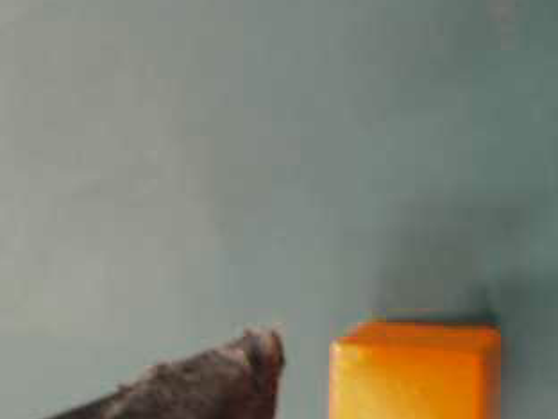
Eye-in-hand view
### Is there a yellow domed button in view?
No

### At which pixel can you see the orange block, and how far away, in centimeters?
x=414, y=410, 17.8cm

